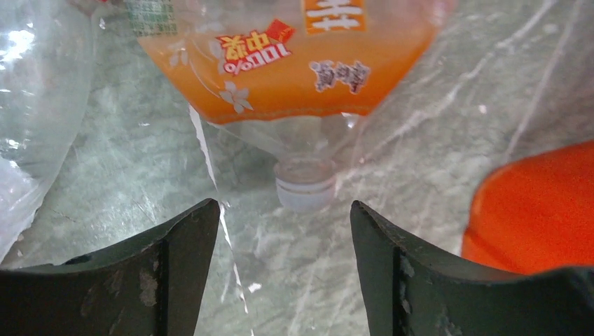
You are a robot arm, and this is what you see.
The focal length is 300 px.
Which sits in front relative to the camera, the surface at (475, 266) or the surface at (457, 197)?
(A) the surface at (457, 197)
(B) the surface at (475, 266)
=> B
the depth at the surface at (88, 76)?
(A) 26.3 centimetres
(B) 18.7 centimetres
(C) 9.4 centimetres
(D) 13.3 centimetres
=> D
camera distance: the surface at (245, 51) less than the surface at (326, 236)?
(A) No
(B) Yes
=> B
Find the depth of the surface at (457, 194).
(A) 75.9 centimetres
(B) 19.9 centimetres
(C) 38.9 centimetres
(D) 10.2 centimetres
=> B
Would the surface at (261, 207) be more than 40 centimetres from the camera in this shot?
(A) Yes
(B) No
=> B
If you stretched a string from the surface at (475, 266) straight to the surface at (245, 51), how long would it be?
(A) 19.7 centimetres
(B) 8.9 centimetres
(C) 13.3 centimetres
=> B
